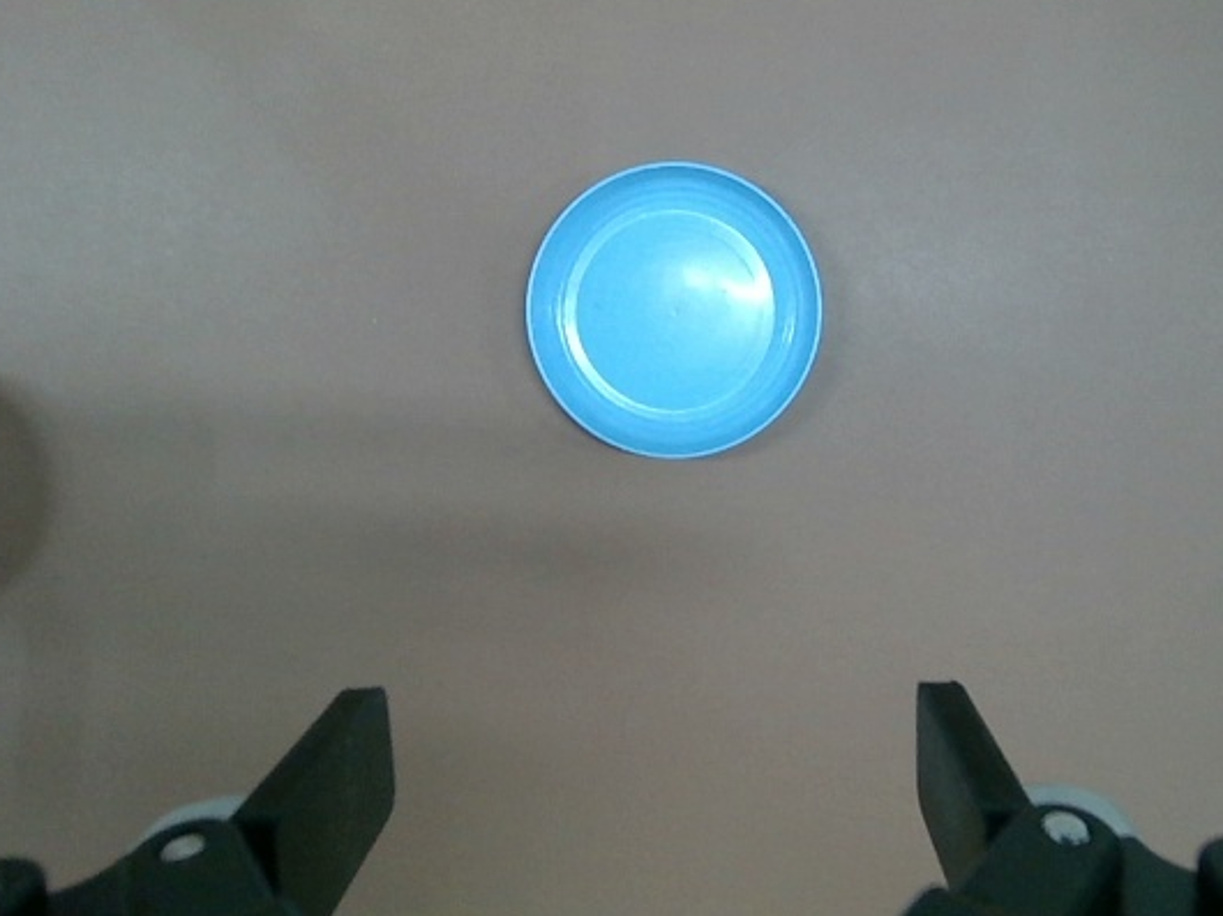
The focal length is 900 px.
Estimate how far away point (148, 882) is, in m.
0.10
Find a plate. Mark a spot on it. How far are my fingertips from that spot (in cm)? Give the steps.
Where the fingertips would meet: pixel (655, 700), depth ≈ 16.4 cm
Plate: pixel (674, 289), depth ≈ 61.0 cm
Ahead = object depth - fingertip depth = 61.0 - 16.4 = 44.6 cm
Right of the fingertips ≈ -1.6 cm
Down from the fingertips ≈ -11.8 cm
Straight-line distance = √(ahead² + right² + down²) = √(44.6² + (-1.6)² + (-11.8)²) = 46.2 cm
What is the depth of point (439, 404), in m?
0.62
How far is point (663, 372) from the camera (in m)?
0.61
